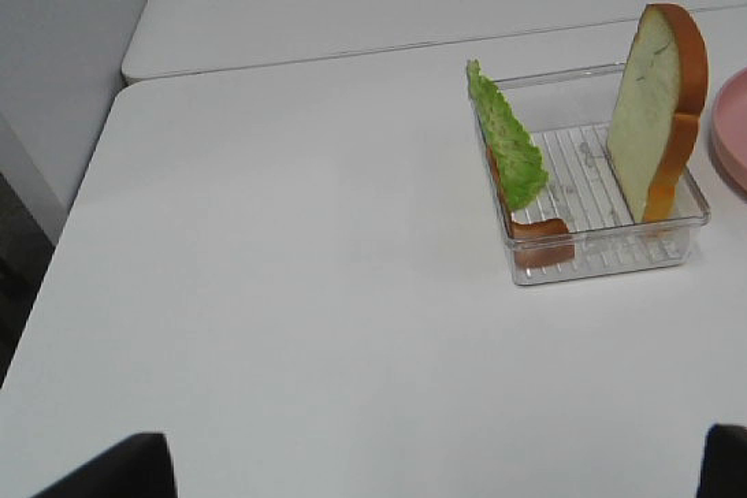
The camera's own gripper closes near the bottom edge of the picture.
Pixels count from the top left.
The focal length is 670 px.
The lateral move that lines the hand up with the slice @ [664, 85] is 15.1cm to the right.
Measured along the approach axis, the fingertips are short of the slice @ [664, 85] by 35.1cm.
